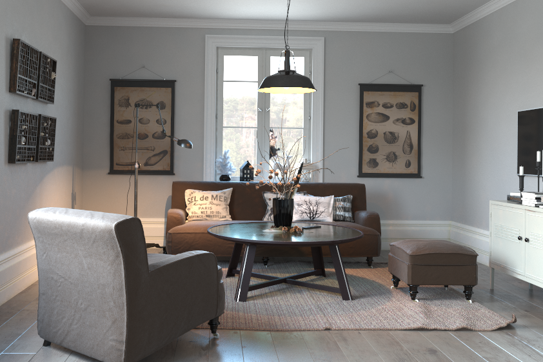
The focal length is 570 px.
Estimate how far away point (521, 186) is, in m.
4.56
